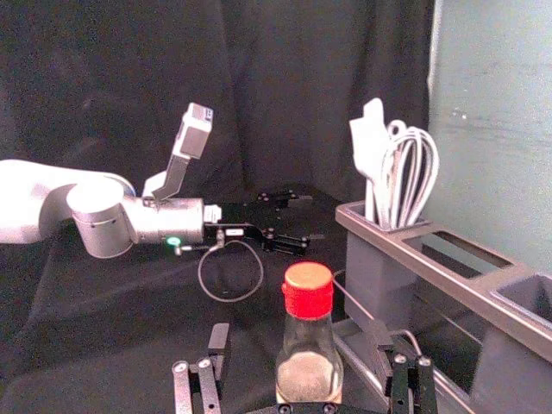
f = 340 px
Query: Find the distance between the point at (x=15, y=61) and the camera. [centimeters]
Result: 65.3 cm
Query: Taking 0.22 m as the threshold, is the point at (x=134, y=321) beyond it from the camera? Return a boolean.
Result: true
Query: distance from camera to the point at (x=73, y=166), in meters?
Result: 0.747 m
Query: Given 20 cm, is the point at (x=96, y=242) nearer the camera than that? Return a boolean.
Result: false
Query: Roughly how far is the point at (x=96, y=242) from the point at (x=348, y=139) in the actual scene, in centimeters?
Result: 69.3 cm
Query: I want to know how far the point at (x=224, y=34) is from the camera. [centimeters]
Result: 73.3 cm
